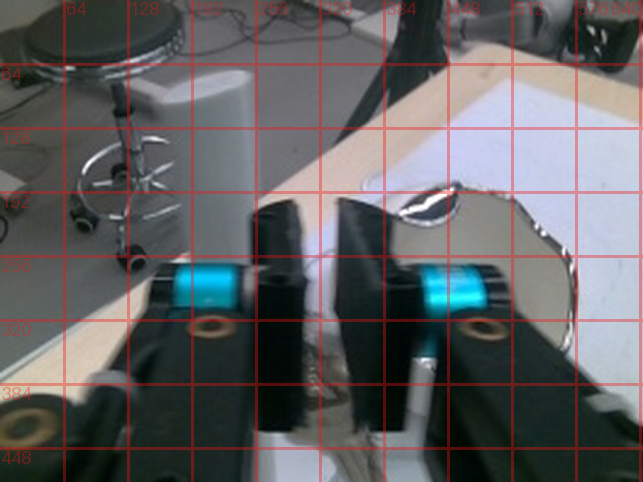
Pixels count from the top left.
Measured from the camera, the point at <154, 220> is 136 centimetres away.
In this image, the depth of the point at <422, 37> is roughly 140 centimetres.
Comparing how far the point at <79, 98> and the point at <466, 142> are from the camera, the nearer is the point at <466, 142>.
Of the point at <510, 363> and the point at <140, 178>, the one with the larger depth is the point at <140, 178>.
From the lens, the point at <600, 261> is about 43 centimetres away.
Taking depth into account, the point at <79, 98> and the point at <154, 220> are 74 centimetres apart.
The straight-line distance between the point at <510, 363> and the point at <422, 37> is 146 centimetres.
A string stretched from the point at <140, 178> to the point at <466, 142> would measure 95 centimetres.
